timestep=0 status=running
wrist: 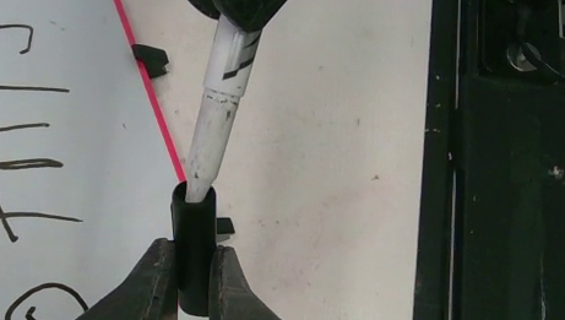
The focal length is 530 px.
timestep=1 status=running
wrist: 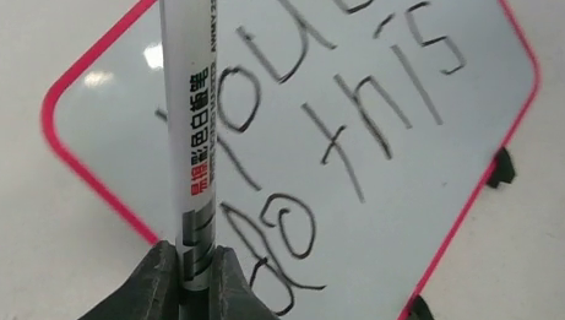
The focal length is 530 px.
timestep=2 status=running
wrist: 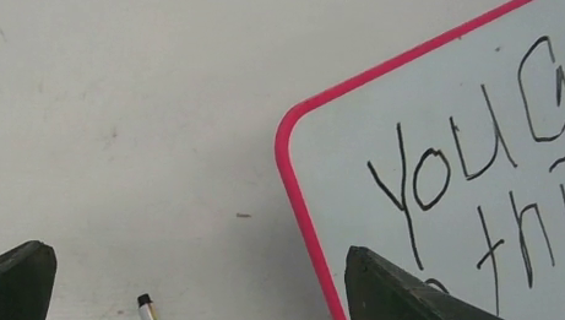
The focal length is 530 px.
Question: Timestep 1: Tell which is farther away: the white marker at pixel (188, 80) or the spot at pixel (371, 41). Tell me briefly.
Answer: The spot at pixel (371, 41) is further away.

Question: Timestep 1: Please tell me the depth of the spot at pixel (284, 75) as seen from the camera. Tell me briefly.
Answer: I'd estimate 33.2 cm.

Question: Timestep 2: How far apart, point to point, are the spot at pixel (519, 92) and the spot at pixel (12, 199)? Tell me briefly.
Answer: 36.6 cm

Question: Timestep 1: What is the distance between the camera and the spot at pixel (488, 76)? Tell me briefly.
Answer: The spot at pixel (488, 76) sits about 45.3 cm away.

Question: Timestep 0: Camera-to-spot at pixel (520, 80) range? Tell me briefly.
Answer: 49.5 cm.

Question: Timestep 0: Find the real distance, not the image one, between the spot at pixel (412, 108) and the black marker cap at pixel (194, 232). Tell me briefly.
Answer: Somewhere around 37.1 cm.

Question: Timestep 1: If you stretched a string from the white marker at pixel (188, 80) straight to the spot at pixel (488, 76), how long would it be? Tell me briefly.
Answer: Around 39.8 cm.

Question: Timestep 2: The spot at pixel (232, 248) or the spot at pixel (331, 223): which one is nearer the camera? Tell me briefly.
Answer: Should be the spot at pixel (331, 223).

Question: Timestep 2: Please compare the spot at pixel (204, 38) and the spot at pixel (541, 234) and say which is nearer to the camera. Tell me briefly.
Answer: Going with the spot at pixel (541, 234).

